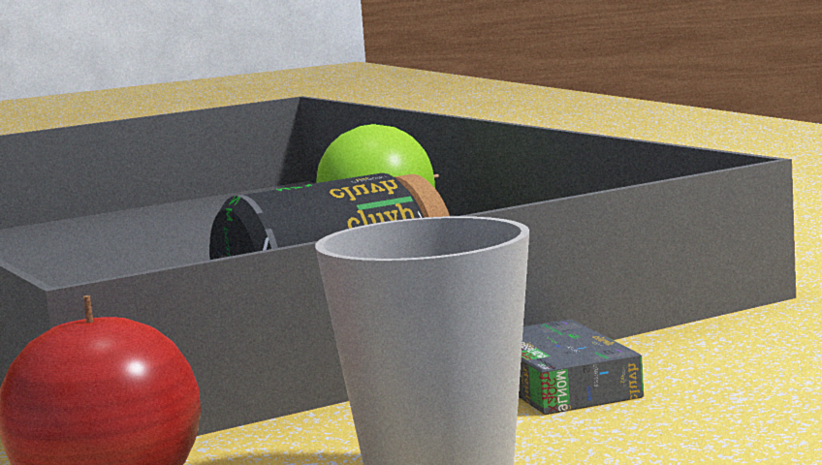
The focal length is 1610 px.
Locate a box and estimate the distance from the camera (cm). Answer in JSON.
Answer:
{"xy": [576, 368], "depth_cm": 69.2}

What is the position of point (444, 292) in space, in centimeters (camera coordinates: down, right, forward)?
(2.1, 1.2, 57.0)

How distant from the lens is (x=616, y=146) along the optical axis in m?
0.97

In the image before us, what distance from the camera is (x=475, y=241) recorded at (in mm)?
635

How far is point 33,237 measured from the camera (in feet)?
3.94

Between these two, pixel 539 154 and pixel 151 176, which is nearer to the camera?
pixel 539 154

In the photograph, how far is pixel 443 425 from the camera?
1.921 feet

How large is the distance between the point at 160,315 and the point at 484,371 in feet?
0.55

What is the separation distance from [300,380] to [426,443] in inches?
5.67

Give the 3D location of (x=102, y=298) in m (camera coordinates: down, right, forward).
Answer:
(0.028, -0.128, 0.671)

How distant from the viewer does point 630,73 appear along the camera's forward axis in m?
3.63

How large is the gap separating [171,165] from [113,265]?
25.0cm

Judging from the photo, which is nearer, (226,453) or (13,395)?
(13,395)

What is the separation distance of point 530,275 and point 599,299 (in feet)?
0.14

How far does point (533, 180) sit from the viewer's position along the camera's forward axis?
41.70 inches

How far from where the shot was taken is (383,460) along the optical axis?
0.60 meters

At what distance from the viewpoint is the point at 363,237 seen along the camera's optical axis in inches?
24.94

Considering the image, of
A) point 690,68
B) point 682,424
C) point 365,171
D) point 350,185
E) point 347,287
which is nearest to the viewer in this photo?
point 347,287
